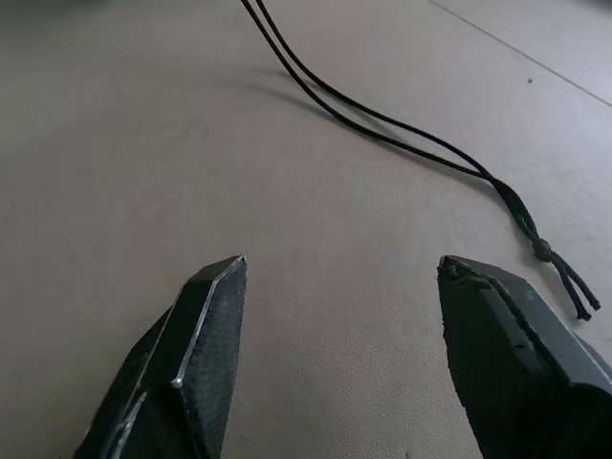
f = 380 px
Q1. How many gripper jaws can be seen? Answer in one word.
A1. Two

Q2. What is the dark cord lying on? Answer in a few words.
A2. a flat greyish surface

Q3. Can you measure the surface at <557, 71> to the knot @ <540, 248> in mm? Just the number.
A3. 143

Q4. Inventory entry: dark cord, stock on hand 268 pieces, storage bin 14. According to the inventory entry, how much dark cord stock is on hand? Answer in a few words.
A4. 268 pieces

Q5. Looking at this photo, what's the depth of the knot @ <540, 248> in mm? Just the number.
A5. 146

Q6. Determine whether the surface at <501, 309> is positioned at a distance of less than 40 millimeters from the camera.
A6. No.

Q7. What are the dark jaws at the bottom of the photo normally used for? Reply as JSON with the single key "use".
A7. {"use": "gripping and holding objects"}

